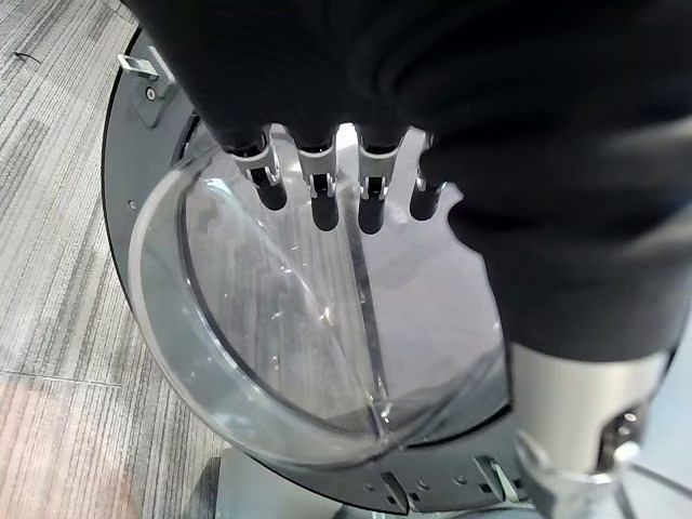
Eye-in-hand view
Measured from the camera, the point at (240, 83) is 6.9 cm away.
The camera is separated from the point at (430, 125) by 6.4 cm.
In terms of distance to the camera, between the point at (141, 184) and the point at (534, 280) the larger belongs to the point at (141, 184).
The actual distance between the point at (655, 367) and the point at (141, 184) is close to 25.2 cm.
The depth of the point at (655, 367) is 7.2 cm.
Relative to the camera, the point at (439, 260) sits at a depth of 22.4 cm.
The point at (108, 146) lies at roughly 20.4 cm from the camera.
